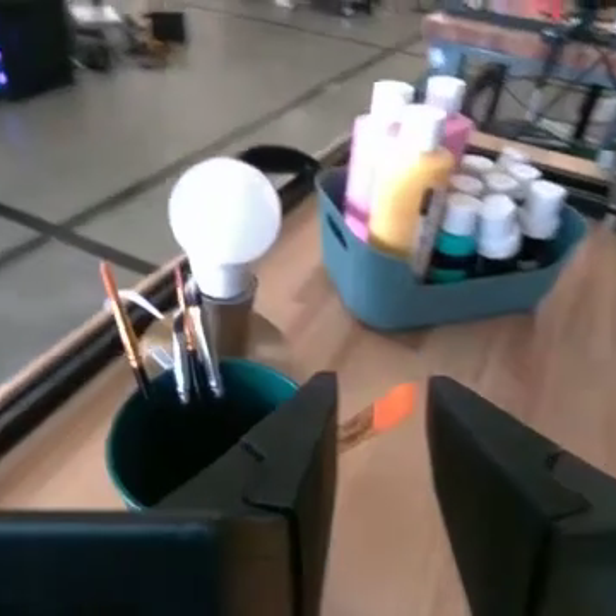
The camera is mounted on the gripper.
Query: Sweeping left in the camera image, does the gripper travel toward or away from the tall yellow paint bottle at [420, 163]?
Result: away from
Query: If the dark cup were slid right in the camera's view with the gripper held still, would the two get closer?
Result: yes
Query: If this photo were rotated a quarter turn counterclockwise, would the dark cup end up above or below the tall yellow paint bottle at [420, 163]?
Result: below
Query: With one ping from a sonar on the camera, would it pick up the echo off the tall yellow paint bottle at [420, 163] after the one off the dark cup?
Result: yes
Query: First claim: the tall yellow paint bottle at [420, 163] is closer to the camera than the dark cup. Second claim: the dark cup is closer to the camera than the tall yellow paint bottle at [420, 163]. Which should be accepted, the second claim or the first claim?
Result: the second claim
